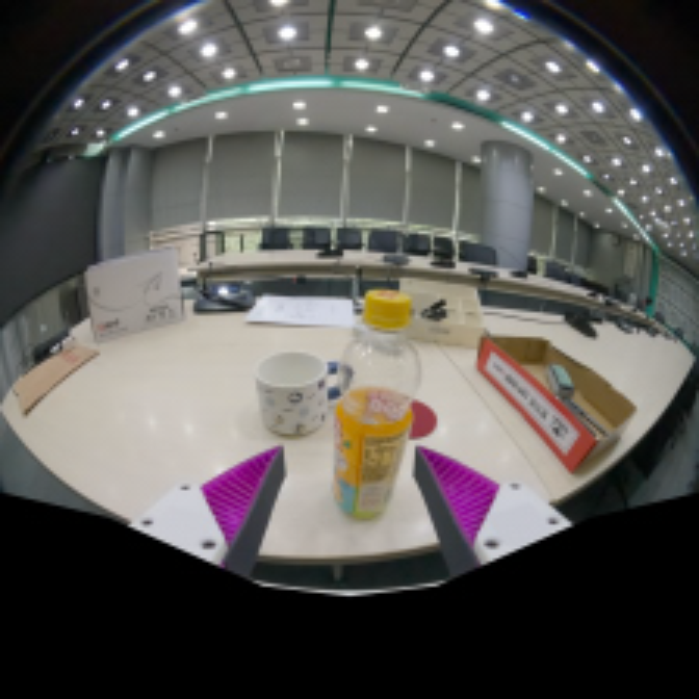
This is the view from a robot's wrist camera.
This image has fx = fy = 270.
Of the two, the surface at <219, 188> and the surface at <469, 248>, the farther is the surface at <219, 188>.
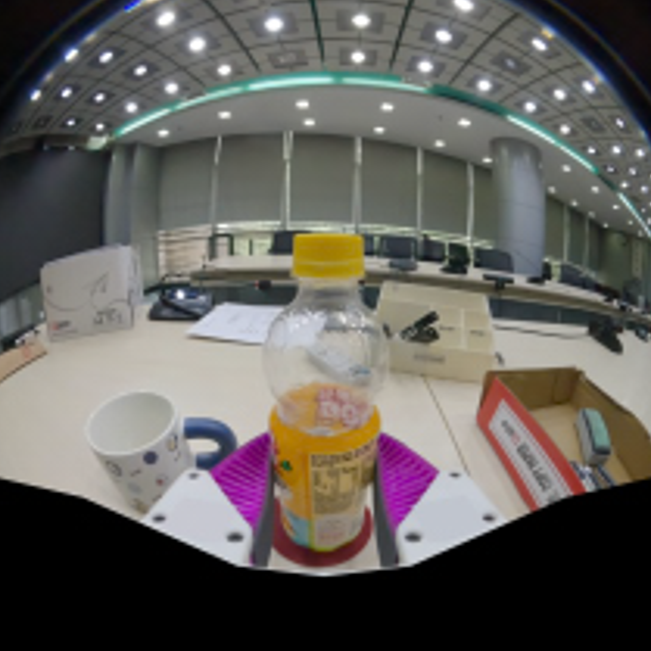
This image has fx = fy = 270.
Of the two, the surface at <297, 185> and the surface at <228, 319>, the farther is the surface at <297, 185>.
